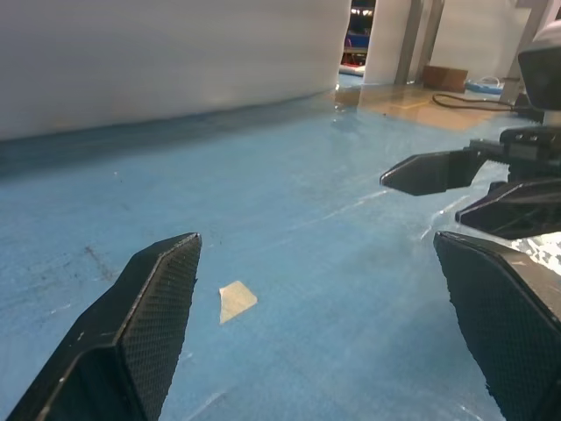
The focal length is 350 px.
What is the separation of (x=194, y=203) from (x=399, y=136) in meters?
0.401

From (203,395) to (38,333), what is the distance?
0.102m

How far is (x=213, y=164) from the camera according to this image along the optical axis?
42.5cm

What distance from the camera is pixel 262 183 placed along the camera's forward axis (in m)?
0.377

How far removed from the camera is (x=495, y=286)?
7.4 centimetres

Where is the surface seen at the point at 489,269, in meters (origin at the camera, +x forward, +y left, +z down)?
(0.077, -0.047, 0.013)

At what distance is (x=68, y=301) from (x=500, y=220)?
0.246m

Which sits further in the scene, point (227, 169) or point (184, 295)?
point (227, 169)

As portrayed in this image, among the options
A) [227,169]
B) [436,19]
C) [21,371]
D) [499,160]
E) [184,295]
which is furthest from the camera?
[436,19]

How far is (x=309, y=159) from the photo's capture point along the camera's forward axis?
459 millimetres

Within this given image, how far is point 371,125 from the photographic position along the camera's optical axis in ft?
2.088

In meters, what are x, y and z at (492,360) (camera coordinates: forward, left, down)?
(0.076, -0.047, 0.033)

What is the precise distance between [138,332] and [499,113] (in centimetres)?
97.9

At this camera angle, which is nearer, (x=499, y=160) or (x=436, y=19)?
(x=499, y=160)

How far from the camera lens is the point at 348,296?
0.224 m

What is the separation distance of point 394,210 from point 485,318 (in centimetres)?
27.1

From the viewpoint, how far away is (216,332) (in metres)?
0.192

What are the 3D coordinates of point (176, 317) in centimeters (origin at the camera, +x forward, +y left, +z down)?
(8.3, 2.5, 2.5)

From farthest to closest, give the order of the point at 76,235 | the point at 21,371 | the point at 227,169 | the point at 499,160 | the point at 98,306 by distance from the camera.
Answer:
the point at 227,169
the point at 76,235
the point at 499,160
the point at 21,371
the point at 98,306

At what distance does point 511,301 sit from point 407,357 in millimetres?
132

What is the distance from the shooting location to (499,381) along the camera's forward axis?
7.3 centimetres

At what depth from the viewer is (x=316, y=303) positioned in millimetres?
218

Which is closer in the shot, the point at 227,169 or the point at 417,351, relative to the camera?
the point at 417,351
